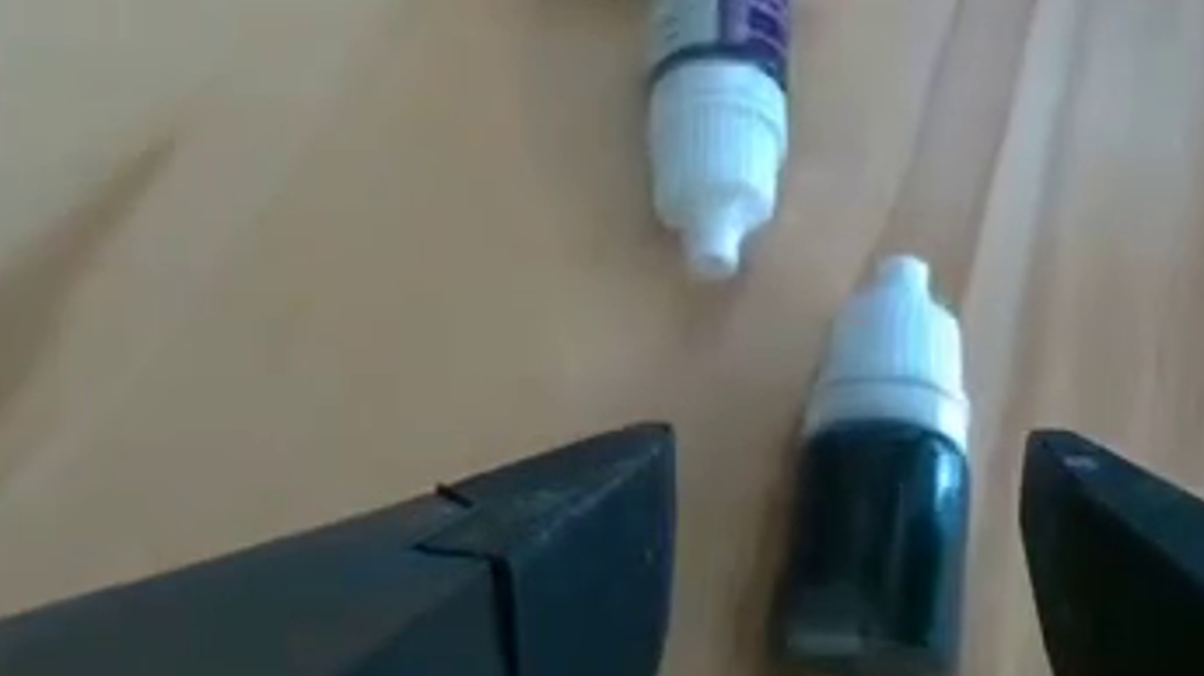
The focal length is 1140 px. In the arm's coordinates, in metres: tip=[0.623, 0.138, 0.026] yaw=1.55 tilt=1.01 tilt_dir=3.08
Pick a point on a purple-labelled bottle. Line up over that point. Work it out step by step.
Purple-labelled bottle: at (733, 47)
Going straight down, the gripper lands at: (859, 490)
Gap right in the image ≈ -0.014 m
Gap up in the image ≈ 0.057 m
Image right, in the arm's axes = (cos(yaw), sin(yaw)) = (cos(1.55), sin(1.55)) = (0.021, 1.000)
Image up, in the arm's axes = (-sin(yaw), cos(yaw)) = (-1.000, 0.021)
Move = gap right × image right + gap up × image up = -0.014 × (0.021, 1.000) + 0.057 × (-1.000, 0.021) = (-0.057, -0.013) m
Goal = tip + move = (0.623, 0.138) + (-0.057, -0.013) = (0.566, 0.125) m
Length of the move = √((-0.057)² + (-0.013)²) = 0.058 m
Lined up already (within 0.02 m)? 0.058 ≥ 0.02, so no
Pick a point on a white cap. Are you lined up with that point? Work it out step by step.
White cap: at (890, 366)
Going straight down, the gripper lands at: (859, 490)
Gap right in the image ≈ 0.004 m
Gap up in the image ≈ 0.014 m
Image right, in the arm's axes = (cos(yaw), sin(yaw)) = (cos(1.55), sin(1.55)) = (0.021, 1.000)
Image up, in the arm's axes = (-sin(yaw), cos(yaw)) = (-1.000, 0.021)
Move = gap right × image right + gap up × image up = 0.004 × (0.021, 1.000) + 0.014 × (-1.000, 0.021) = (-0.014, 0.004) m
Goal = tip + move = (0.623, 0.138) + (-0.014, 0.004) = (0.609, 0.142) m
Length of the move = √((-0.014)² + 0.004²) = 0.015 m
Lined up (within 0.02 m)? 0.015 < 0.02, so yes
